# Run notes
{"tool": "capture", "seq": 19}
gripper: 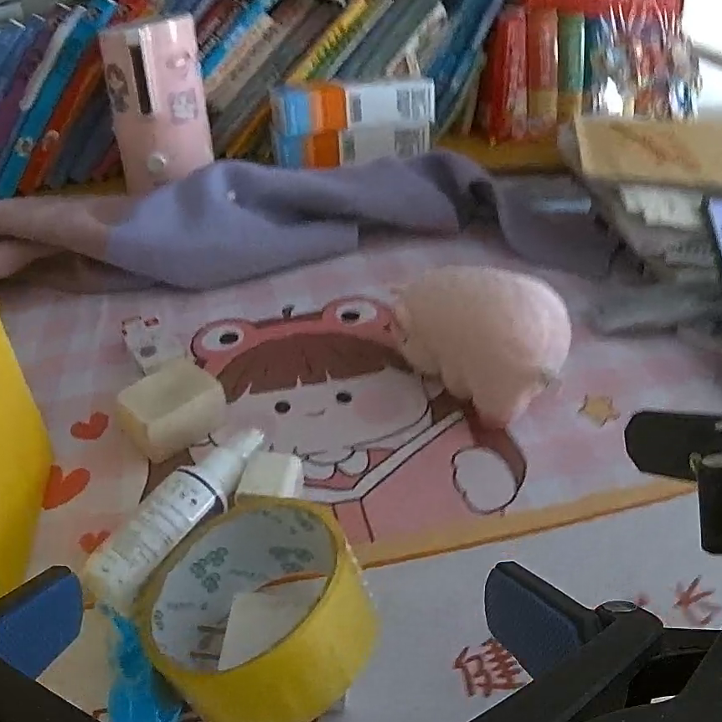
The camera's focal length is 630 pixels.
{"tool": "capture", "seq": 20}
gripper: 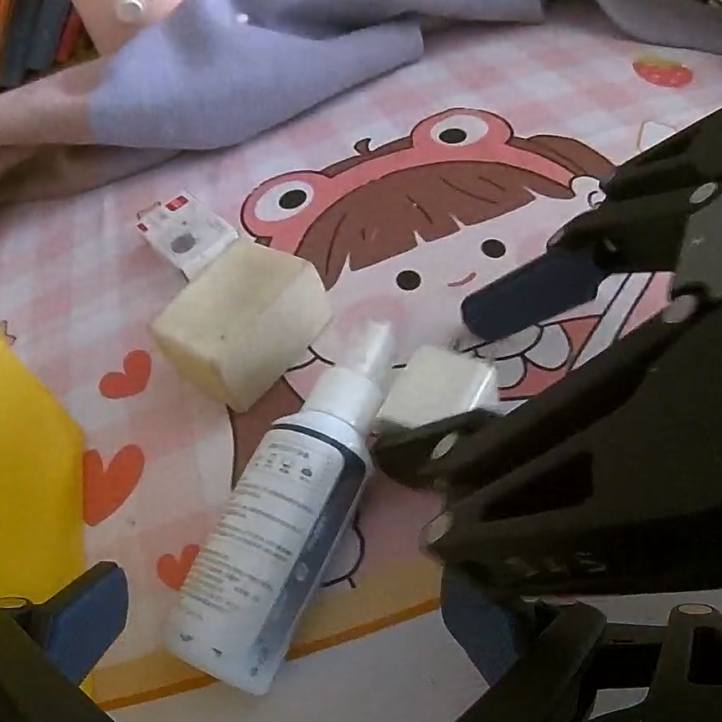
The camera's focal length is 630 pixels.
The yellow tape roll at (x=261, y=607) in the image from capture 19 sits 25.3 cm from the camera.
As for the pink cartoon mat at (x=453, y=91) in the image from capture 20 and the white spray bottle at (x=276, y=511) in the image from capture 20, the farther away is the pink cartoon mat.
